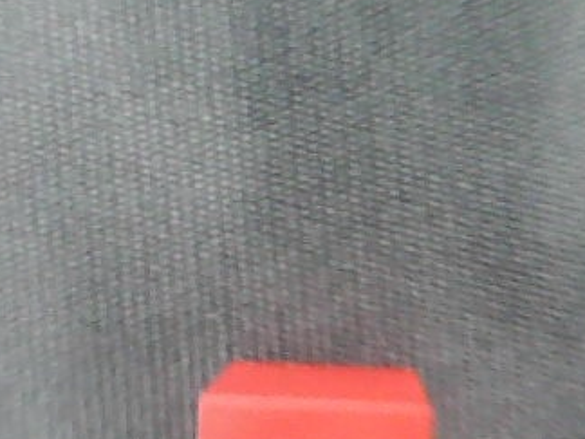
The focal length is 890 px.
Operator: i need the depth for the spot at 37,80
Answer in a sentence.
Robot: Its depth is about 0.172m.
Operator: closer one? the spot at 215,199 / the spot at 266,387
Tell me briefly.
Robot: the spot at 266,387
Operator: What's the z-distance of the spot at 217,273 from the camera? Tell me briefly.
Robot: Roughly 0.169m from the viewpoint.
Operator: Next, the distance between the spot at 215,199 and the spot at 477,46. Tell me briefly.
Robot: Around 0.057m.
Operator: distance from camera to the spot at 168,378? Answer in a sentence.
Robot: It's 0.169m away.
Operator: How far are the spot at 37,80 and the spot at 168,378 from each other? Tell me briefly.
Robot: 0.061m or so.
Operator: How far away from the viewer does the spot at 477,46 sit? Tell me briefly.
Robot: 0.167m or so.
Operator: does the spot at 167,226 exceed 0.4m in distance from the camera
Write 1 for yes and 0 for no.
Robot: 0
